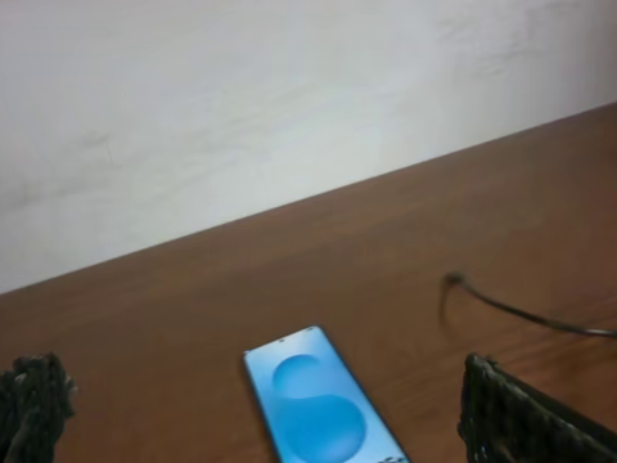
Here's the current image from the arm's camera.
> camera to point column 496, row 19 distance pls
A rough figure will do. Tell me briefly.
In this image, the depth of point column 496, row 19 is roughly 67 cm.
> distance from camera to point column 446, row 64? A rough figure will do. Tell me briefly.
The camera sees point column 446, row 64 at a depth of 67 cm.
> Need to know if point column 169, row 427 is further from the camera than point column 90, row 70.
no
> What's the camera's distance to point column 564, row 282? A rough figure will do. Tell me briefly.
From the viewpoint of this photo, point column 564, row 282 is 40 cm away.
